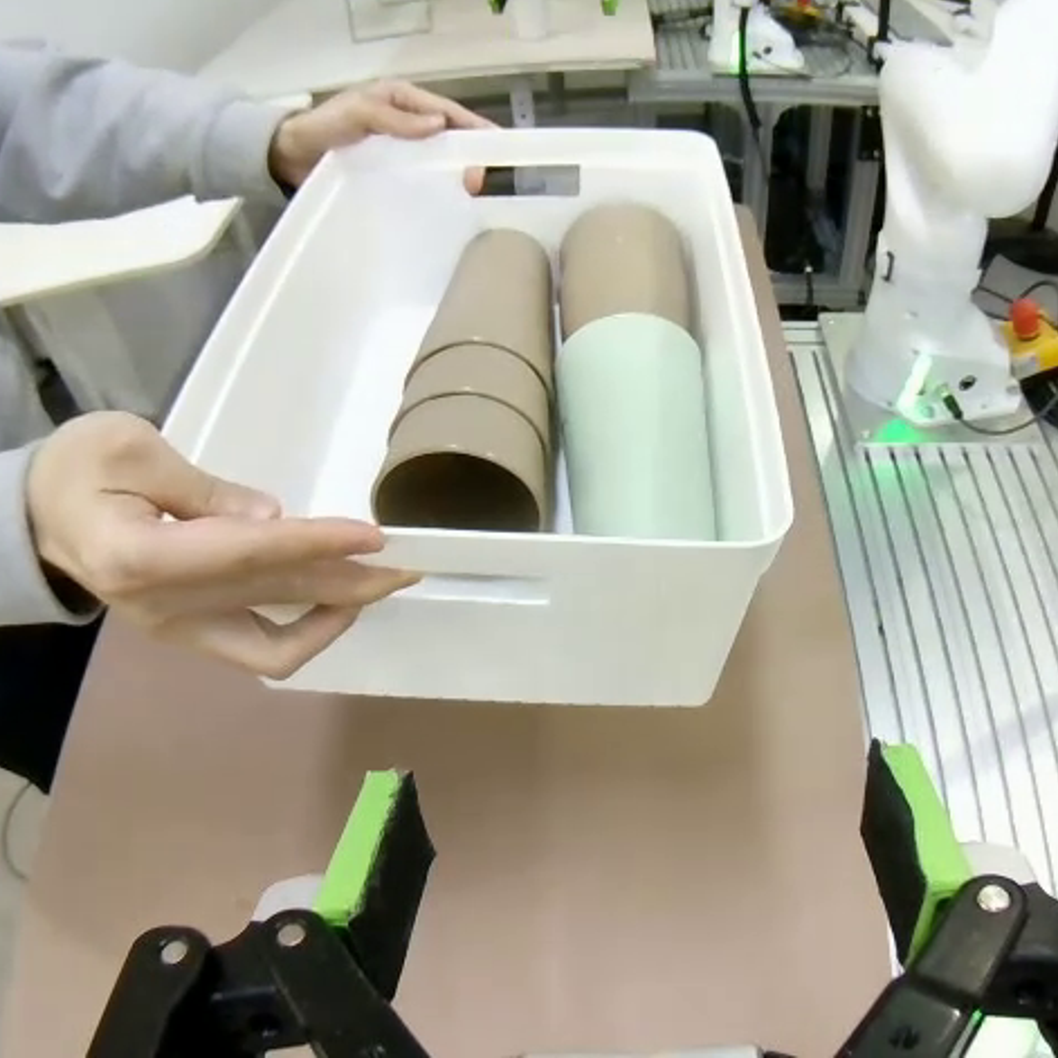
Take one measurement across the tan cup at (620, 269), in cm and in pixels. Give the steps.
True size ≈ 7.8 cm
Opposite edges: (560, 274), (685, 265)
Apparent size = sqrt((685 - 560)^2 + (274 - 265)^2) = 125 px
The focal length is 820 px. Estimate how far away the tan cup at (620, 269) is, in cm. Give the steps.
Depth = focal length * true size / apparent size = 820 * 7.8 / 125 = 51.2 cm
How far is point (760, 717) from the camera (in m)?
0.535
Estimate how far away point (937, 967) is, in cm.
7.6
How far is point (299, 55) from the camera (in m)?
1.951
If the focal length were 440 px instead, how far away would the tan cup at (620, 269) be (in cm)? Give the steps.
Depth = focal length * true size / apparent size = 440 * 7.8 / 125 = 27.5 cm
